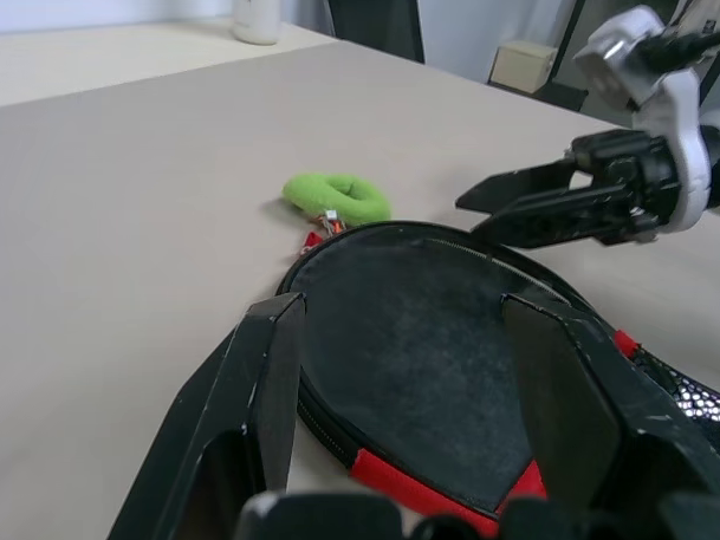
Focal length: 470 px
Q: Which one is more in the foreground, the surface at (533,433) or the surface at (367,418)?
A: surface at (533,433)
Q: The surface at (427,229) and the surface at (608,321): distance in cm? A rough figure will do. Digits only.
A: 13
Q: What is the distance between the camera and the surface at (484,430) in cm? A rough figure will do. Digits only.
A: 21
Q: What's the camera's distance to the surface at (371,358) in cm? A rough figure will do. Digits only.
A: 22
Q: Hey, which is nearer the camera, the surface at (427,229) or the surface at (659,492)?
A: surface at (659,492)
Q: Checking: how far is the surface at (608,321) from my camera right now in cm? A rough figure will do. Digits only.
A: 29
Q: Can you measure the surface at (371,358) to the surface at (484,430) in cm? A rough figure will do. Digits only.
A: 6
